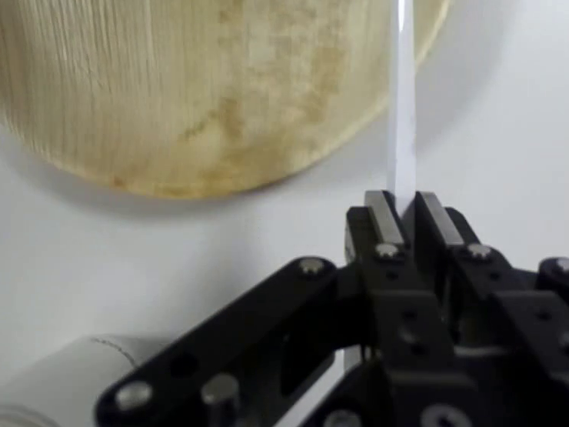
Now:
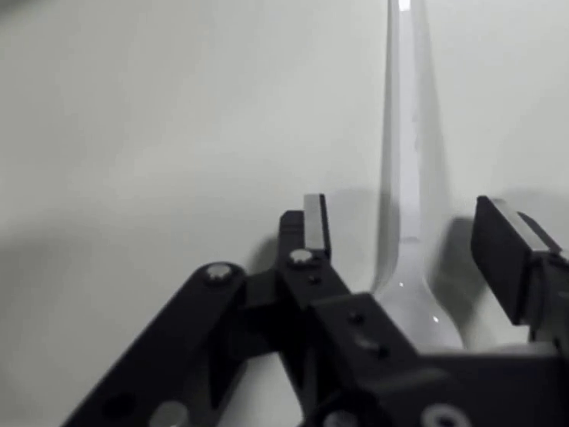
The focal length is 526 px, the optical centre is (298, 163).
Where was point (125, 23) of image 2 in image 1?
[283, 232]
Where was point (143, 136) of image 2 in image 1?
hidden
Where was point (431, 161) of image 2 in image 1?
hidden
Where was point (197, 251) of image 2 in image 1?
hidden
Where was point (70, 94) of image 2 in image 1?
[240, 266]
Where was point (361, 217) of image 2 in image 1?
hidden
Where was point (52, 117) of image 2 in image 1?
[227, 278]
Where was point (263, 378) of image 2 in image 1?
out of view
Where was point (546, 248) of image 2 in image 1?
on the gripper
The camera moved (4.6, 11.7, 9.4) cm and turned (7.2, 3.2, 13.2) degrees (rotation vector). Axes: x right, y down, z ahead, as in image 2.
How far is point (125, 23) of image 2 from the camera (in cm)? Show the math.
Match in image 1: (283, 232)
Lens distortion: small
With the camera's turn undone = (283, 232) rotated by (-7.2, -3.2, -13.2) degrees = (277, 305)
Parallax in y = 305 - 23 = 282 px
Pixels from centre = 305 - 163 = 142 px
Depth = (focal length * move down - pixels from centre * move ahead) / parallax = (526 * 11.7 - 142 * 9.4) / 282 = (6154.2 - 1334.8) / 282 = 4819.4 / 282 = 17.1 cm
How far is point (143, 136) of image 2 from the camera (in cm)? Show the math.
Match in image 1: hidden, so can't triangulate
Depth ≈ 17.1 cm
